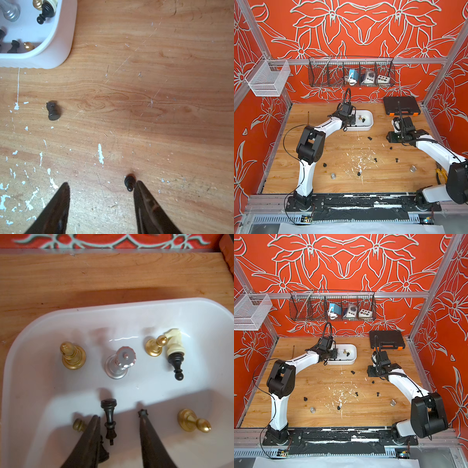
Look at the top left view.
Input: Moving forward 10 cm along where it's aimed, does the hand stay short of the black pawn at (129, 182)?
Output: no
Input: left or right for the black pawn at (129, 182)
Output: Right, no doubt.
